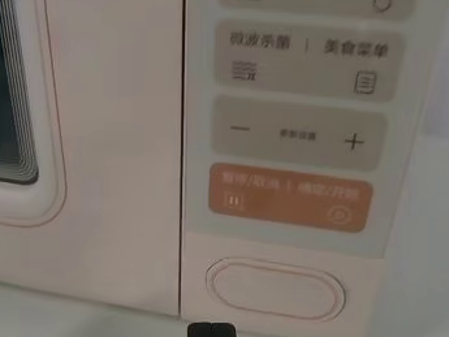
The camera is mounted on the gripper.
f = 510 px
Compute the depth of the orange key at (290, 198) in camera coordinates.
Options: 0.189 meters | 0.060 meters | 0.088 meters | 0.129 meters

0.189 meters

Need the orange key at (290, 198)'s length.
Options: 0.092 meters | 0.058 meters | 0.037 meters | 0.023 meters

0.058 meters

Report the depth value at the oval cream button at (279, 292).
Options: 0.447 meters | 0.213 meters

0.213 meters

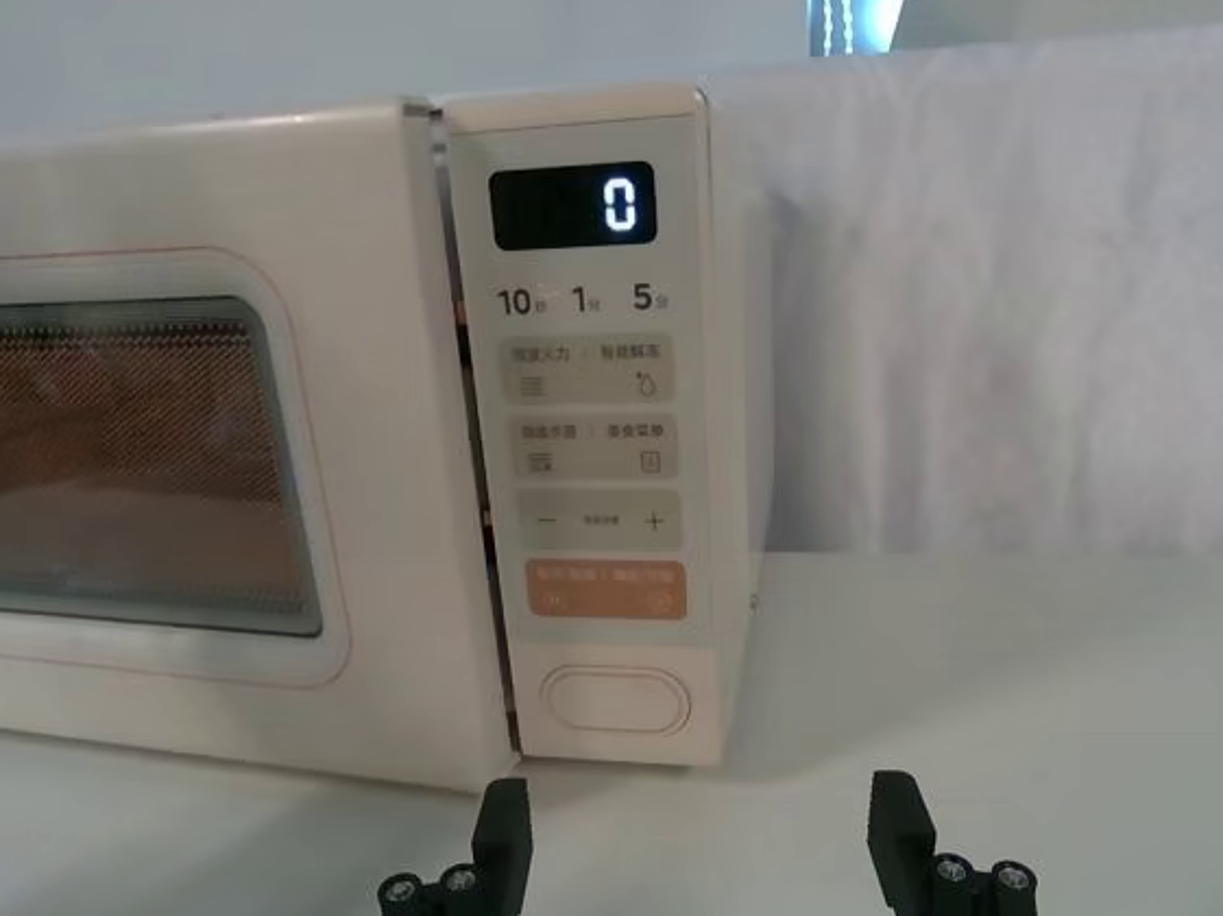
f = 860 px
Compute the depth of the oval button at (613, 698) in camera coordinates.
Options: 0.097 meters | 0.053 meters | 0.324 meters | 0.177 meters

0.324 meters

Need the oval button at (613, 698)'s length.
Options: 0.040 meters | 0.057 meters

0.057 meters

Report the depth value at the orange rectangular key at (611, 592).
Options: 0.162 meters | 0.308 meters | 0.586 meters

0.308 meters

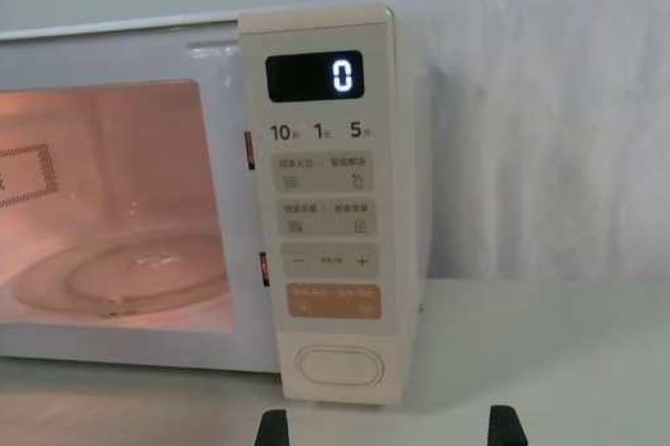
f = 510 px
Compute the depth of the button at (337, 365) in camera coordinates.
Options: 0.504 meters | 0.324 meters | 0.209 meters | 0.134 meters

0.324 meters

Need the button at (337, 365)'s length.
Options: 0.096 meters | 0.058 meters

0.058 meters

